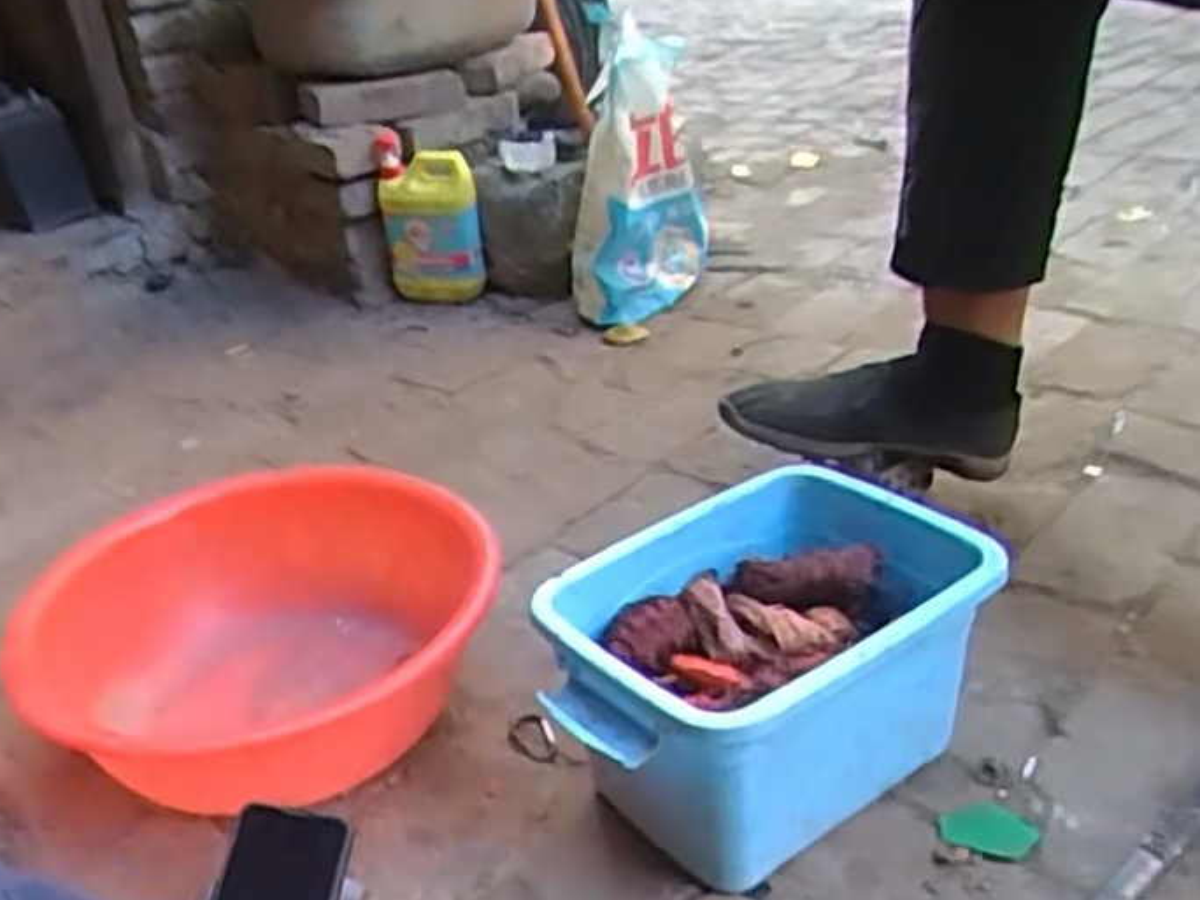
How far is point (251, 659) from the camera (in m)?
0.848
